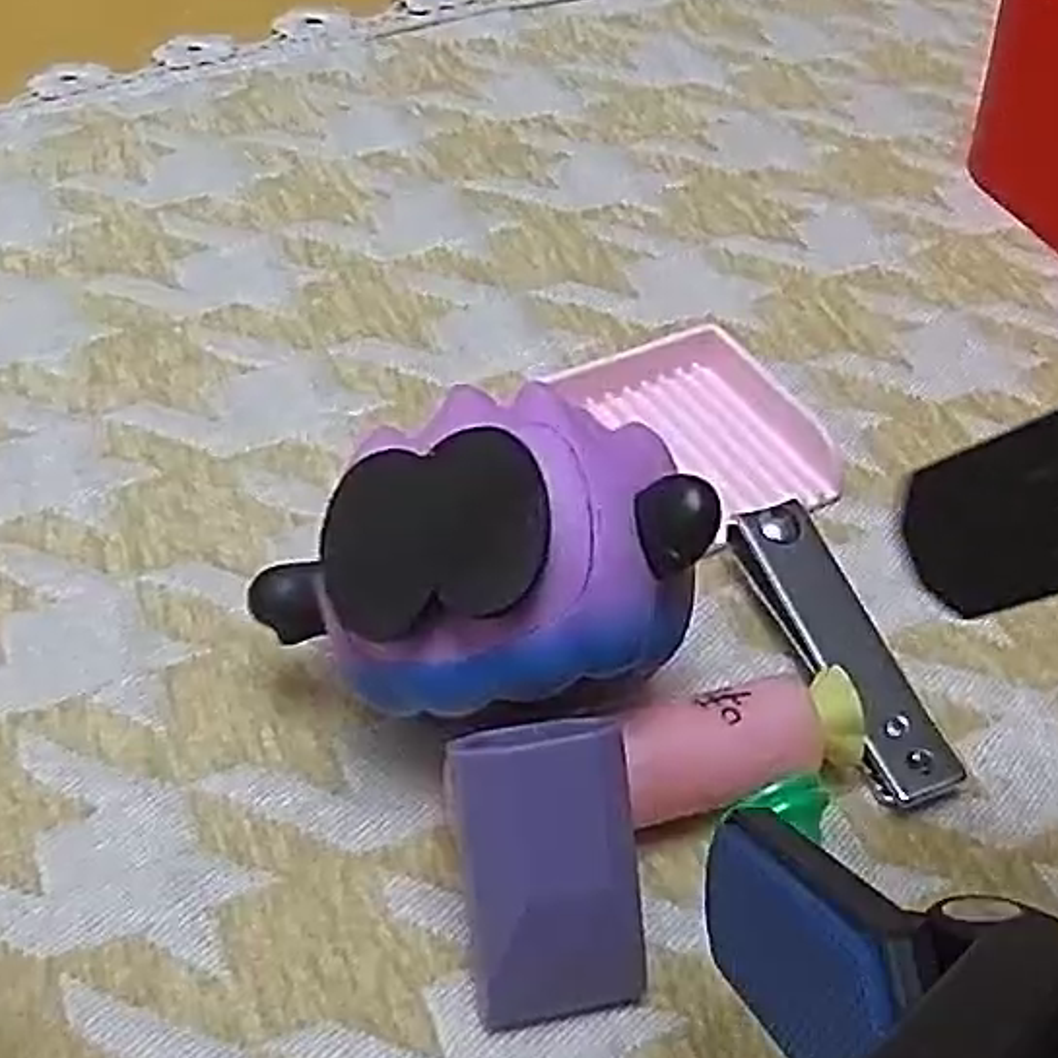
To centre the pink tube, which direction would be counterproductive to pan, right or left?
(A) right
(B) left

B

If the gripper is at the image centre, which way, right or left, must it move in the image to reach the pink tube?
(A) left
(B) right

B

